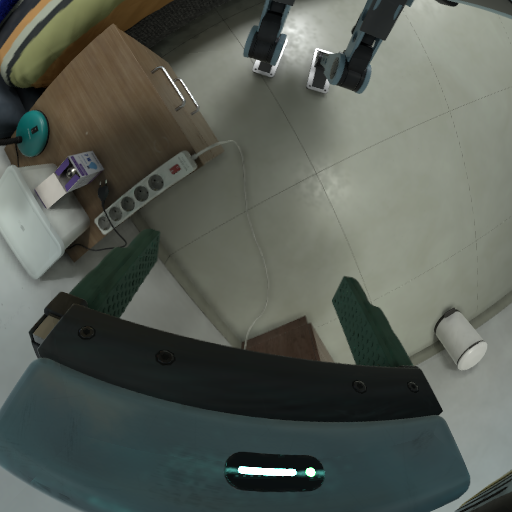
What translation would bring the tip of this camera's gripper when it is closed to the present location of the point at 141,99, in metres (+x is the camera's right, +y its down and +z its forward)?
(-0.261, -0.367, 0.338)

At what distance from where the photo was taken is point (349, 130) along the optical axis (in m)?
0.996

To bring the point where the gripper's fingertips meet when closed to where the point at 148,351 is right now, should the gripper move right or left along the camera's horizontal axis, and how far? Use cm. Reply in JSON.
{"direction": "left", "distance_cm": 2.2}

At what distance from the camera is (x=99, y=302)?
0.080 meters

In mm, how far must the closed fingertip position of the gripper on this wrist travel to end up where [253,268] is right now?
1143

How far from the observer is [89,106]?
48.6cm

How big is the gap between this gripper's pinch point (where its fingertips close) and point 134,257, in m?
0.067

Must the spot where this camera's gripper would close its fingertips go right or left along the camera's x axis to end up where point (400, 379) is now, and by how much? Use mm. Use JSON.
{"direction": "right", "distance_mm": 47}

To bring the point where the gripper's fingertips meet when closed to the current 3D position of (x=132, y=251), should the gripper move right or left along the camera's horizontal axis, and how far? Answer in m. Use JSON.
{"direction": "left", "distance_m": 0.055}

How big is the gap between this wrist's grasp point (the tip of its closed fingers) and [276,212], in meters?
1.039

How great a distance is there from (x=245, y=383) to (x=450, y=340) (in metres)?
1.864

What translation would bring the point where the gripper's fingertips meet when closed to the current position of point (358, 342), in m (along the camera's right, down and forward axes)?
(0.053, 0.035, -0.035)

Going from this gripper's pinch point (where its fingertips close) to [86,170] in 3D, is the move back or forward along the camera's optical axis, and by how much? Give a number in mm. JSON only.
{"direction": "forward", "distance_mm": 341}

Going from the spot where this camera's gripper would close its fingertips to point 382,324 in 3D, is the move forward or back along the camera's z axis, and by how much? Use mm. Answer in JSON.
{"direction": "back", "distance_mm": 38}

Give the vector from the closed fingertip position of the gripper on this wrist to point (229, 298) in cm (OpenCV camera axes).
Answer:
(-13.8, 21.8, 122.3)

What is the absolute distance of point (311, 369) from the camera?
6.4 cm

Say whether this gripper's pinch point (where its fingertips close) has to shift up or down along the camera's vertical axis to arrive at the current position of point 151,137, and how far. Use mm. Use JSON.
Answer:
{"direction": "up", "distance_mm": 282}

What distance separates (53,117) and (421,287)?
6.081 feet

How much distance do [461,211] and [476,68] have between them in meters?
0.825

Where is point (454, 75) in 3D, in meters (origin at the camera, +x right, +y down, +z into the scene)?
(0.987, -0.898, 0.819)
